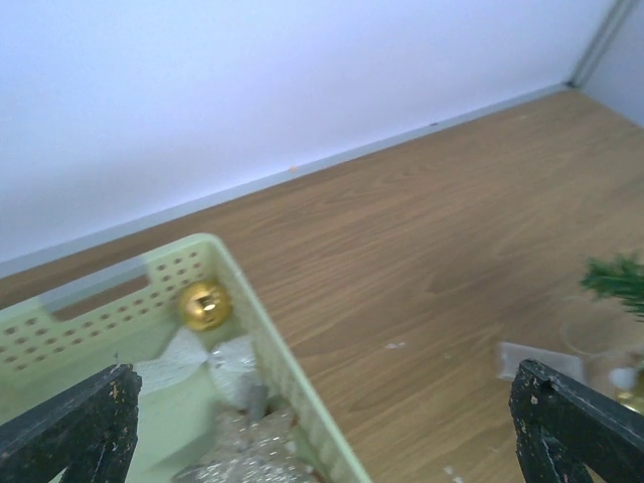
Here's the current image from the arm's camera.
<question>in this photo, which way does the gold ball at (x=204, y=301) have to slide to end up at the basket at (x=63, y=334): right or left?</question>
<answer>Left.</answer>
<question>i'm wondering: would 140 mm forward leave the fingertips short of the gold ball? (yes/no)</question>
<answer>Yes.</answer>
